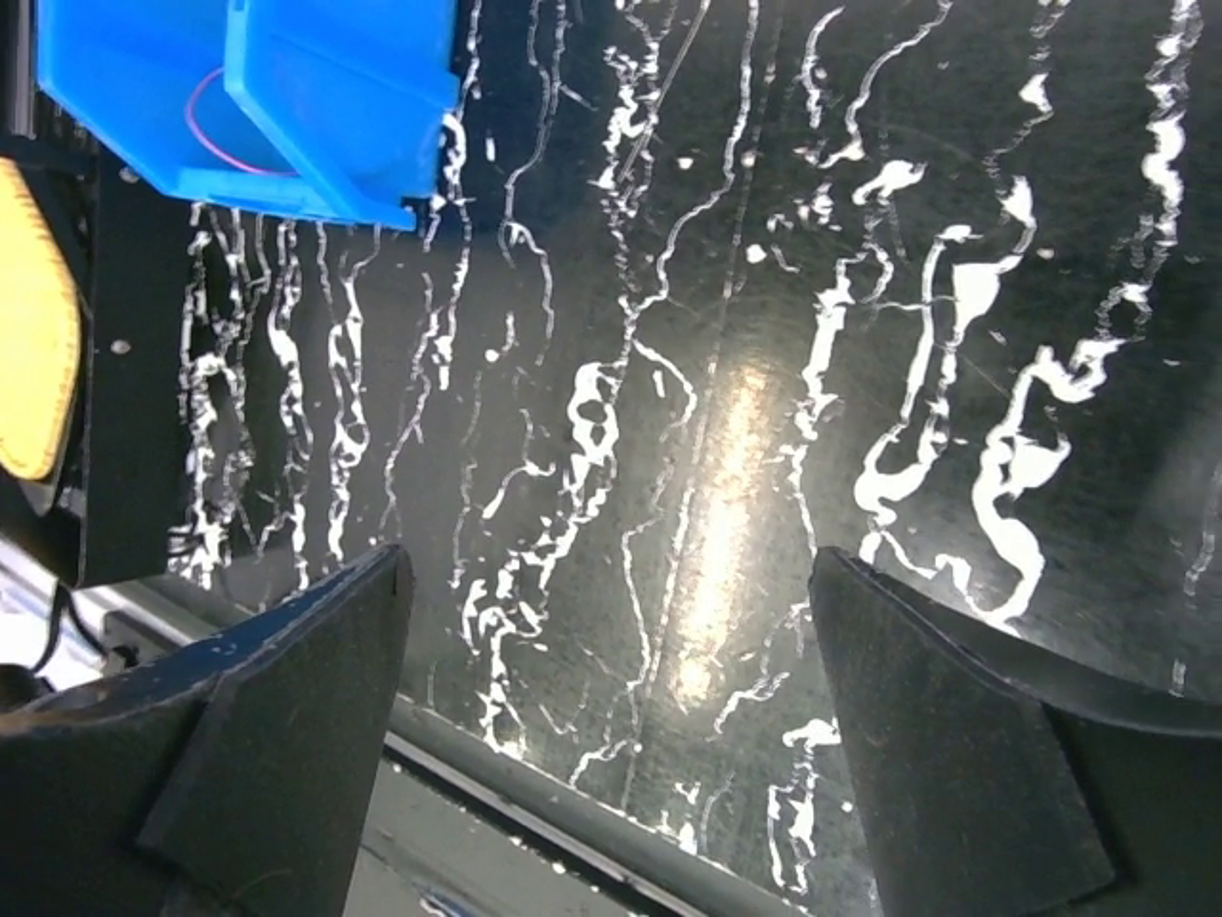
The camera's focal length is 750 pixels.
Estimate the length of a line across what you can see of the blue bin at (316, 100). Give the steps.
True size ≈ 16.8 cm
Edge pixels: (73, 114), (442, 114)
Size in the image = 442 - 73 = 369 px
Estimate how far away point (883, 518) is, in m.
0.274
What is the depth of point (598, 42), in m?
0.314
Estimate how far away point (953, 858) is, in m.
0.088
